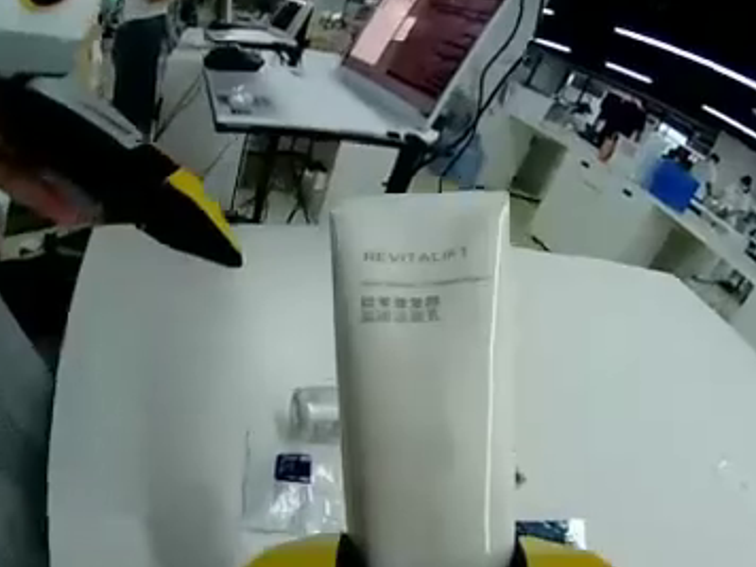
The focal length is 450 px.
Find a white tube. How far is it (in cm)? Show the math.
Pixel: (421, 260)
Opposite edges: (346, 496), (512, 491)
Size in the image = sqrt((512 - 346)^2 + (496 - 491)^2) = 166 px
Physical size: about 3.9 cm
Distance = focal length * physical size / size in the image = 450 * 3.9 / 166 = 10.6 cm
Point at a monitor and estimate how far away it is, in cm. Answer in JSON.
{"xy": [434, 15], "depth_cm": 48.6}
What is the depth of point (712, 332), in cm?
79.2
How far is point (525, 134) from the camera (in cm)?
347.5
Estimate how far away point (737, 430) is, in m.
0.510
